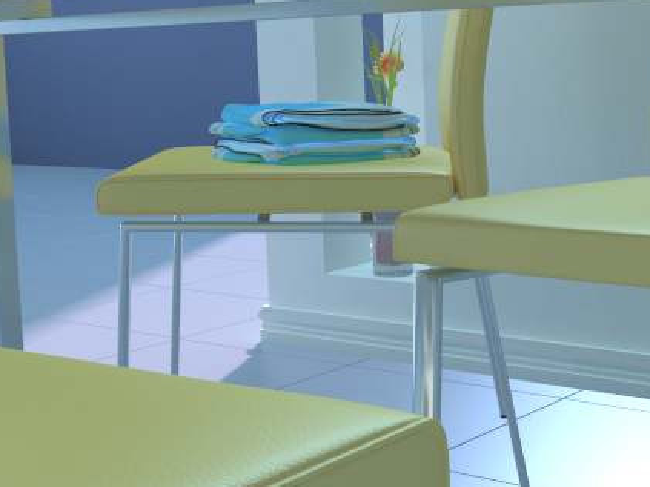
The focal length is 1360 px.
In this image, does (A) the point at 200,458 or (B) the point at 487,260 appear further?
(B) the point at 487,260

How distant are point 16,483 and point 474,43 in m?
1.07

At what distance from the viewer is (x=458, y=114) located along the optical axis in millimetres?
1451

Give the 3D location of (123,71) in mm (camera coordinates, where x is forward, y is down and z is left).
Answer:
(5770, -734, 858)

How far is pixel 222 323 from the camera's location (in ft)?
8.37

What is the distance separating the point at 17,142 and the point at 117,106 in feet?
2.37

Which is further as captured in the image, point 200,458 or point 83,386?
point 83,386

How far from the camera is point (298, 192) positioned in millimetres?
1463

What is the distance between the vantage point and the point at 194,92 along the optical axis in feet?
18.1

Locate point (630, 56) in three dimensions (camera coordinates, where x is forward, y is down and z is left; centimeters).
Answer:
(187, -26, -42)

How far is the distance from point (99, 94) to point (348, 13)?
484 centimetres

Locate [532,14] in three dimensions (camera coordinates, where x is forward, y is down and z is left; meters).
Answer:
(1.96, -0.33, -0.30)

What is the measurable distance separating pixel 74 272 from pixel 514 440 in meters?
1.89

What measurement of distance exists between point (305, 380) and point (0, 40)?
80 centimetres

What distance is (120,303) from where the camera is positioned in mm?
1487

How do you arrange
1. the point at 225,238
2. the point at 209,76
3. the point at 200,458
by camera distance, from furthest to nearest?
the point at 209,76 > the point at 225,238 > the point at 200,458

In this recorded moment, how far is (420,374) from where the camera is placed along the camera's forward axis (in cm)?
110

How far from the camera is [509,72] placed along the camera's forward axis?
1999 mm

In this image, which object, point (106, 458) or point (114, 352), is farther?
point (114, 352)

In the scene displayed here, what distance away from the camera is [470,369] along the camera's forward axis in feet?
6.90

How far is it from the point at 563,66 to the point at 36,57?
4.54 metres

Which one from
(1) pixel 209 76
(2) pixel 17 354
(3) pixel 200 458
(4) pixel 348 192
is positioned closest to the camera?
(3) pixel 200 458

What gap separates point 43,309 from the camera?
109 inches
